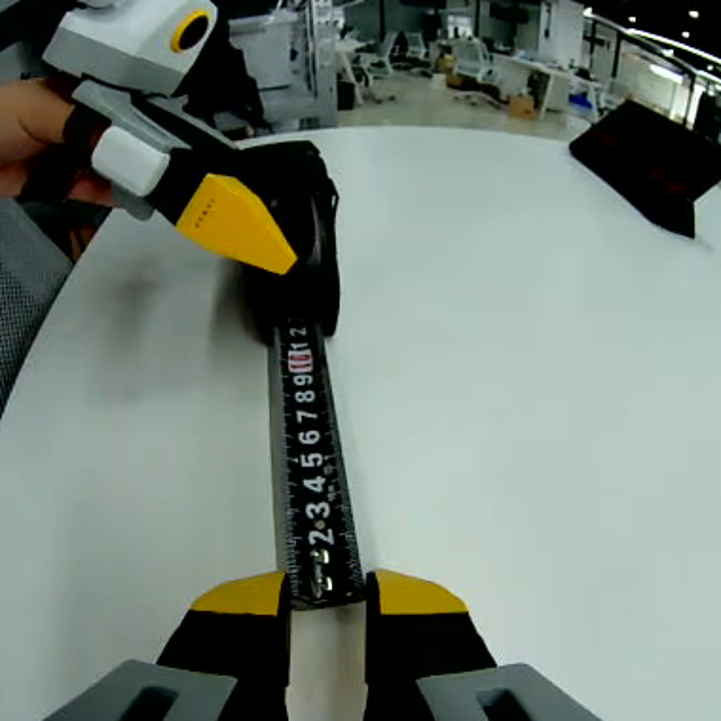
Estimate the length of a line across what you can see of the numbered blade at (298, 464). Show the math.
Actual span ~ 2.6 cm
Edges: (273, 469), (343, 458)
Span in the image = sqrt((343 - 273)**2 + (469 - 458)**2) = 71 px
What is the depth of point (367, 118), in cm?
283.1
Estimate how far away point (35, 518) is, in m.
0.145
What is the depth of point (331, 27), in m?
0.722
